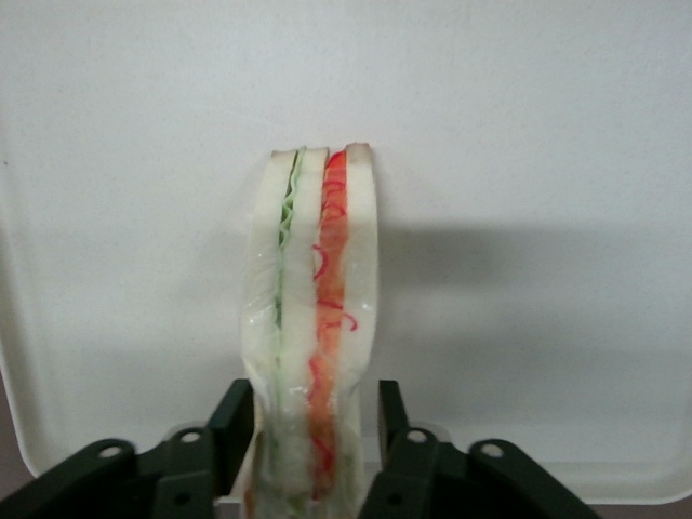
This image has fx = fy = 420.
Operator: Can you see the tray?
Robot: Yes
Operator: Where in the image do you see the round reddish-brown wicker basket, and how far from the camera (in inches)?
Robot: I can't see the round reddish-brown wicker basket here.
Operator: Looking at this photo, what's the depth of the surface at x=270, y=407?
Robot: Somewhere near 5.5 in.
